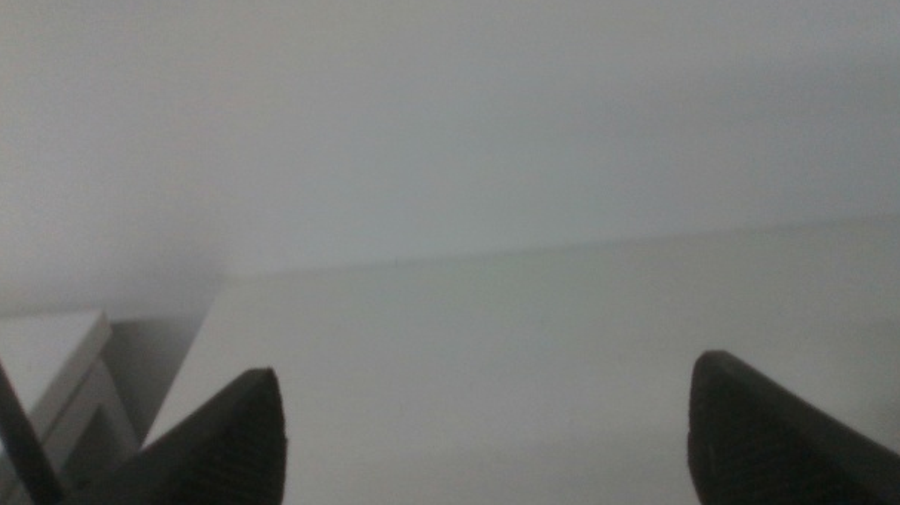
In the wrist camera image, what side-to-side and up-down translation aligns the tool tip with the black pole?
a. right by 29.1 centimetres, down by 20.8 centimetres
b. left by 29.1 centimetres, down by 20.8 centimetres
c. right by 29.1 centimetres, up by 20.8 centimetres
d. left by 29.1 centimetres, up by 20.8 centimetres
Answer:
b
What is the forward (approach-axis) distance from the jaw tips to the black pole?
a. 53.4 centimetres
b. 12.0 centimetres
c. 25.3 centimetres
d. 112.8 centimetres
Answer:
c
